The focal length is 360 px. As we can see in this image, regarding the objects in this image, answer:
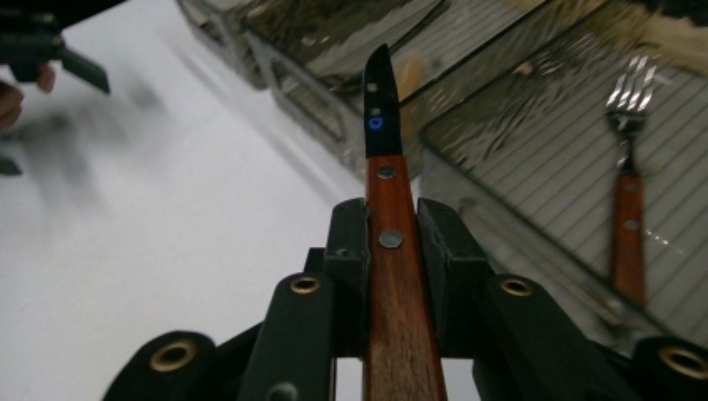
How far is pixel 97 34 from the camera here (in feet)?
1.462

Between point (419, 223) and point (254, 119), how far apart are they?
251 millimetres

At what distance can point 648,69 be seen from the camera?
0.912 ft

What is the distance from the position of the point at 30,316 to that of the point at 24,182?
0.140 m

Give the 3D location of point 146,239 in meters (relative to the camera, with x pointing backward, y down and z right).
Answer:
(-0.262, 0.028, -0.151)

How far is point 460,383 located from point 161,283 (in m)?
0.195

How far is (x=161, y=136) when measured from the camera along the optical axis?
0.322 meters

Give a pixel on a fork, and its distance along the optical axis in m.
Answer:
[628,167], 0.231 m

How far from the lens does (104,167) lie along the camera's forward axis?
1.021ft

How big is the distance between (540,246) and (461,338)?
90 millimetres

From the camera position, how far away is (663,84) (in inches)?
10.53

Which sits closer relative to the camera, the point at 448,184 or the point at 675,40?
the point at 448,184

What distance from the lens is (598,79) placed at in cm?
27.8

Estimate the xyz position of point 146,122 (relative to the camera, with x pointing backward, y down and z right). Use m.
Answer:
(-0.336, -0.074, -0.193)

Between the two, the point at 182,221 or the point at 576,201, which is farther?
the point at 182,221

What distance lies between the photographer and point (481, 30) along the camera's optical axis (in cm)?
33.3

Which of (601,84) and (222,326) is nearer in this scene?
(222,326)

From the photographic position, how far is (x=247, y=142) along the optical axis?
30.1 centimetres

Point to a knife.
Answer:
(384,208)
